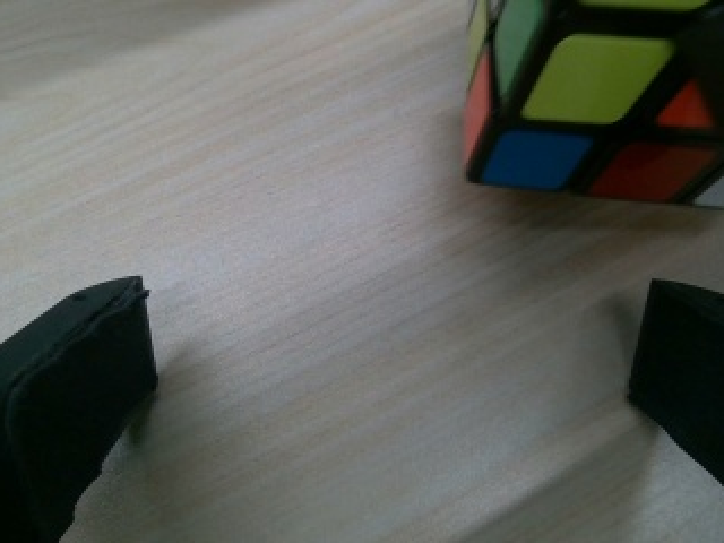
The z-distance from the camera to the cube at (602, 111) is 7.0 centimeters.
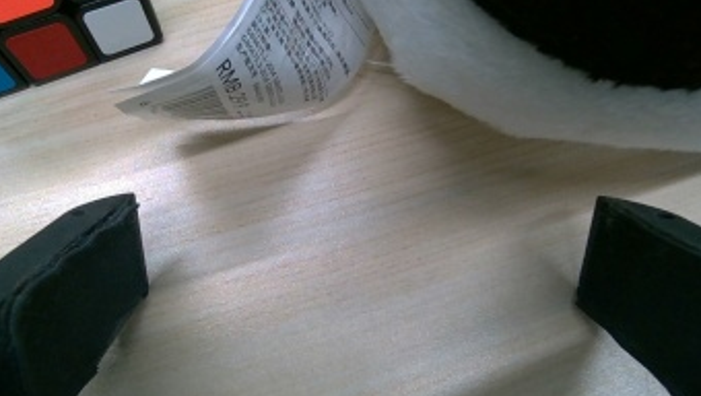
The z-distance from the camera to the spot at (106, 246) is 7.0 centimeters.
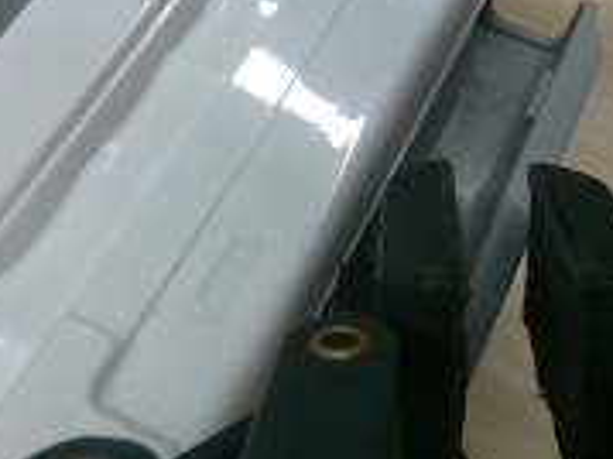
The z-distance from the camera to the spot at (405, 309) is 7.5 centimeters.
